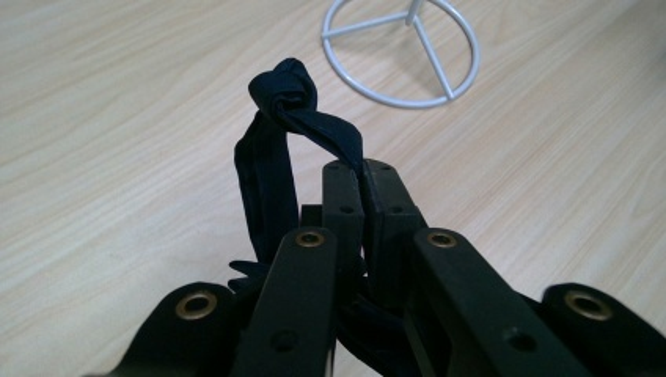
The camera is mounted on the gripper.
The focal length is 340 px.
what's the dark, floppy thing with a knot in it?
it's a strip of dark navy fabric, like a strap or ribbon.

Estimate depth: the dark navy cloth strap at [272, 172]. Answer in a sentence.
It's roughly 13.1 centimetres from the lens.

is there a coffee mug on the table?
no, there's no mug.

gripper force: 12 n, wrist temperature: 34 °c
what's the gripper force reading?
the gripper force is 12 n.

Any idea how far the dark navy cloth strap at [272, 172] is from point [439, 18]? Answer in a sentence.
That's roughly 26.4 centimetres.

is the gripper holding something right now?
yes, it's got something pinched between its fingers.

